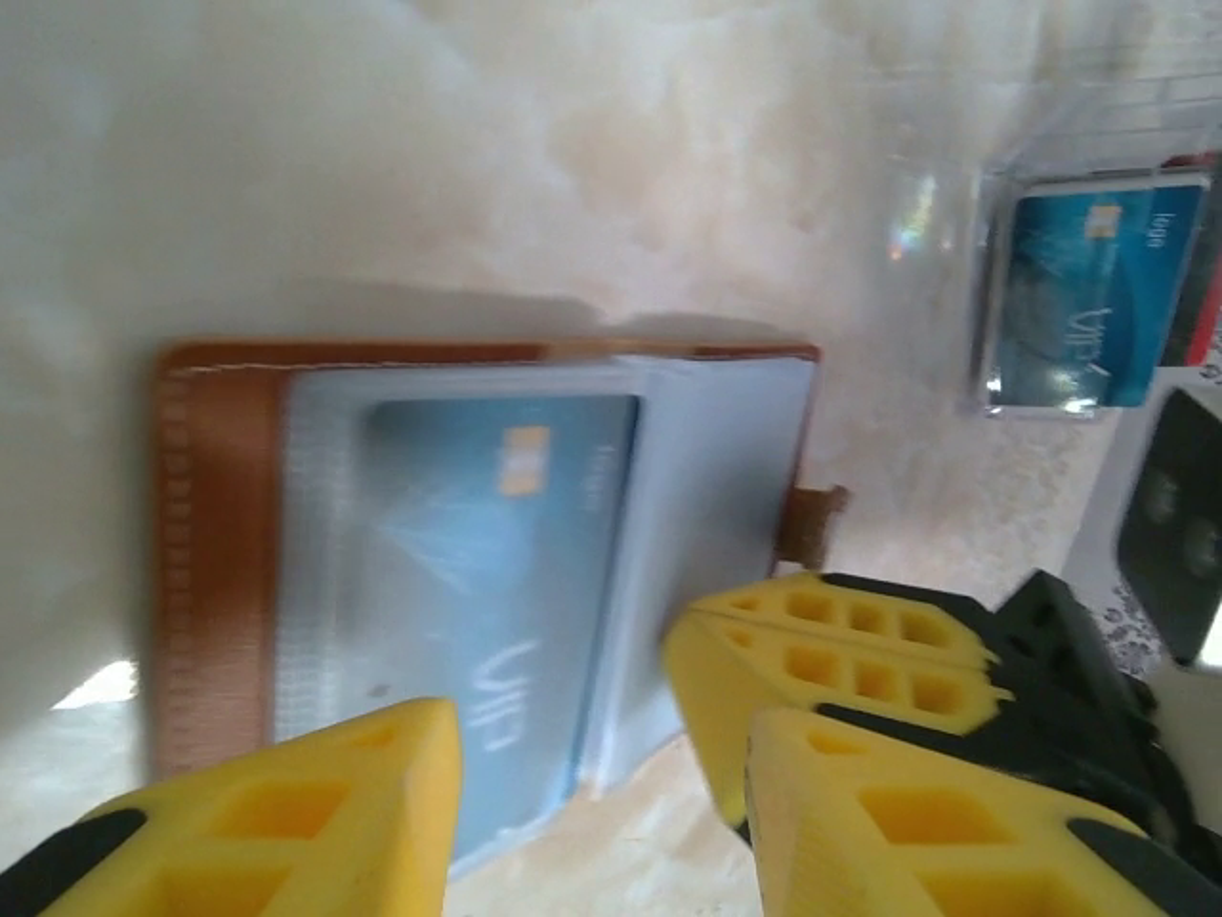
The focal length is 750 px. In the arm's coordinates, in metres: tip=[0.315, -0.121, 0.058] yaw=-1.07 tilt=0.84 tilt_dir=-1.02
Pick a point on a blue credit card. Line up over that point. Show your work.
Blue credit card: at (1100, 249)
Going straight down, the gripper lands at: (435, 625)
Gap right in the picture ~ 0.257 m
Gap up in the picture ~ 0.033 m
Picture right, in the arm's axes = (cos(yaw), sin(yaw)) = (cos(-1.07), sin(-1.07)) = (0.480, -0.877)
Picture up, in the arm's axes = (-sin(yaw), cos(yaw)) = (0.877, 0.480)
Move = gap right * picture right + gap up * picture up = 0.257 * (0.480, -0.877) + 0.033 * (0.877, 0.480) = (0.152, -0.210) m
New position = tip + move = (0.315, -0.121) + (0.152, -0.210) = (0.467, -0.331) m
Distance to move = sqrt(0.152**2 + (-0.210)**2) = 0.259 m
Lined up to begin with (within 0.02 m)? 0.259 >= 0.02, so no
